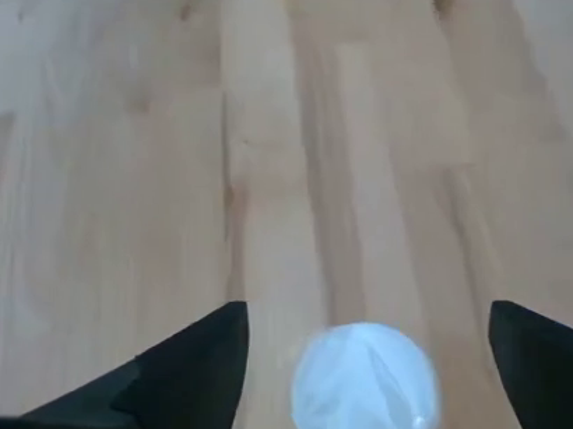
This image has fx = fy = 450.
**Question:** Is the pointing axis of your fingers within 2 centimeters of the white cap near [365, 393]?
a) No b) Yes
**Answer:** a

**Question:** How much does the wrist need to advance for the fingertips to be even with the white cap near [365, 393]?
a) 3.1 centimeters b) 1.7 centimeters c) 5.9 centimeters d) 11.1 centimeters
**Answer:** b

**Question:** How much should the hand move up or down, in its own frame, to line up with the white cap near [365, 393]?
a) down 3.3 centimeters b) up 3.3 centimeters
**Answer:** a

